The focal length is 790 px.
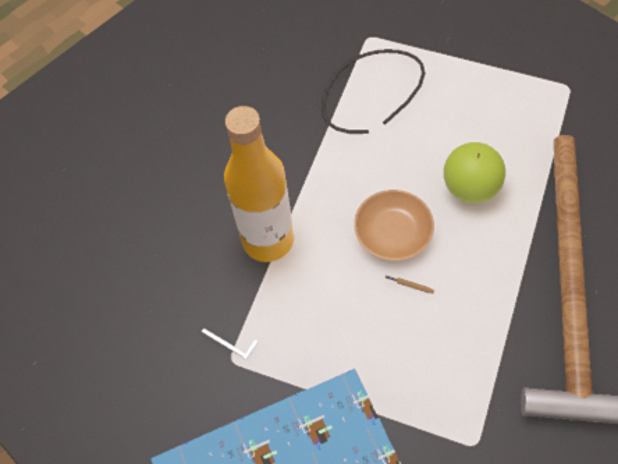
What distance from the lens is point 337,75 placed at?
3.263ft

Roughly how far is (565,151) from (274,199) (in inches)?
14.10

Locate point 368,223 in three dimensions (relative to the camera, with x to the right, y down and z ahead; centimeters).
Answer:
(6.7, -1.0, 89.3)

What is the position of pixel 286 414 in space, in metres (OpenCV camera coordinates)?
(-0.021, 0.171, 0.743)

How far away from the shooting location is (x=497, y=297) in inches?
33.45

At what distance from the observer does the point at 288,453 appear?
727mm

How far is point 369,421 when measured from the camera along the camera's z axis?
0.736 meters

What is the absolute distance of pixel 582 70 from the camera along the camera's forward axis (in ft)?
3.226

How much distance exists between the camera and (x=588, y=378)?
0.781 m

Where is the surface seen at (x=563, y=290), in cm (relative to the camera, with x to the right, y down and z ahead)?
(26.9, 6.2, 83.0)

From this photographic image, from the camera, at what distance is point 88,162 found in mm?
958

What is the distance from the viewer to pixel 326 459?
28.45 inches

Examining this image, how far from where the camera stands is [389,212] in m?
0.900
